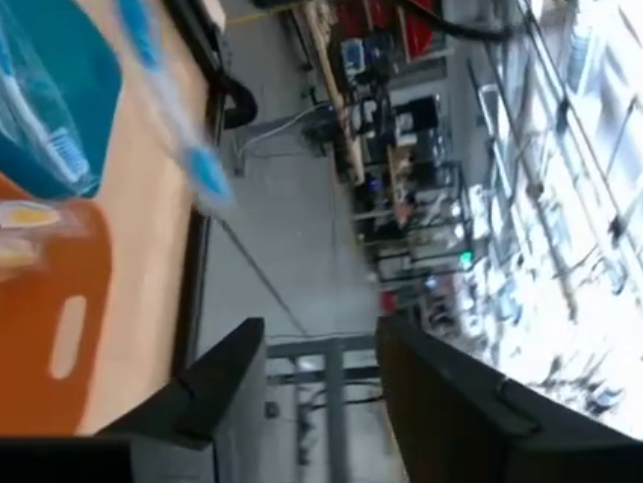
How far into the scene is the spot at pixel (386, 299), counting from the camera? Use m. 5.300m
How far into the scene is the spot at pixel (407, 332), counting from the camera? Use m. 0.096m
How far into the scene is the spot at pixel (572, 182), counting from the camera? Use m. 4.429m
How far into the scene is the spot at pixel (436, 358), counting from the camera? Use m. 0.083m
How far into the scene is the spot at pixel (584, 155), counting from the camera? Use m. 4.287m
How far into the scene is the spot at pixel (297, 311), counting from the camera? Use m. 3.760m
